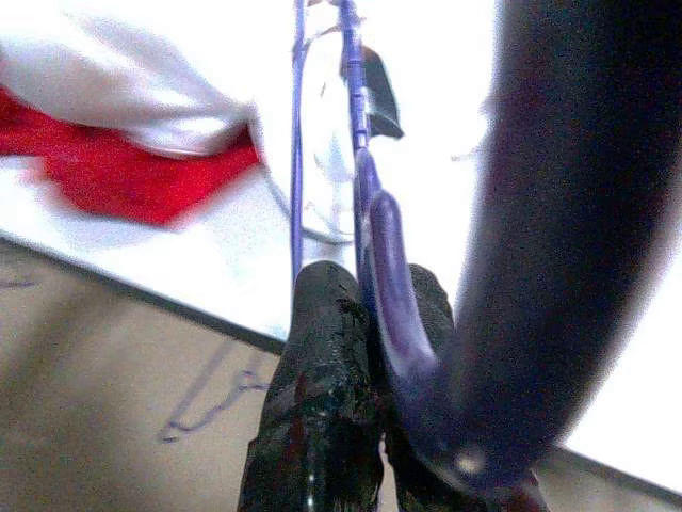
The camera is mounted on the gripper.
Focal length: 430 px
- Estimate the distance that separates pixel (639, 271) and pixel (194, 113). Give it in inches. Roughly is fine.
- Estimated: 7 in.
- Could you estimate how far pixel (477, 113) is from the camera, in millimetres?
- I'd estimate 226 mm.
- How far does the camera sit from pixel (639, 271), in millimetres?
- The camera is 85 mm from pixel (639, 271).
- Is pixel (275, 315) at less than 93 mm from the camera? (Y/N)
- N
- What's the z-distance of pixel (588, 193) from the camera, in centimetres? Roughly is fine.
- About 6 cm from the camera.
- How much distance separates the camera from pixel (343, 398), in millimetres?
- Its depth is about 60 mm.
